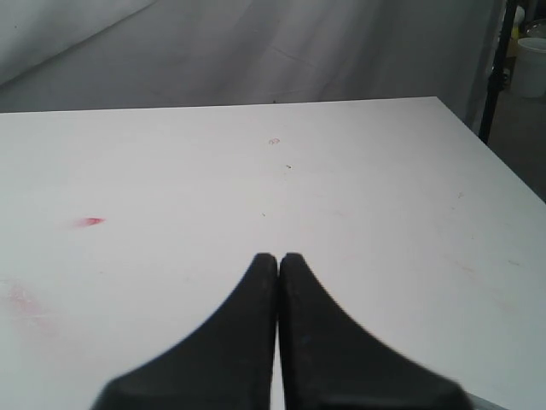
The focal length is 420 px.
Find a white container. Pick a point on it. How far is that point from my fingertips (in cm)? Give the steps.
Where the fingertips would meet: pixel (277, 306), depth ≈ 12.0 cm
White container: pixel (530, 72), depth ≈ 242.7 cm
Ahead = object depth − fingertip depth = 242.7 − 12.0 = 230.7 cm
Right of the fingertips ≈ 147.4 cm
Down from the fingertips ≈ -69.5 cm
Distance = √(ahead² + right² + down²) = √(230.7² + 147.4² + (-69.5)²) = 282.5 cm
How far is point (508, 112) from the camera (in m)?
2.337
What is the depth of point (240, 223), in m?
0.426
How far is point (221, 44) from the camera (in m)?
0.916
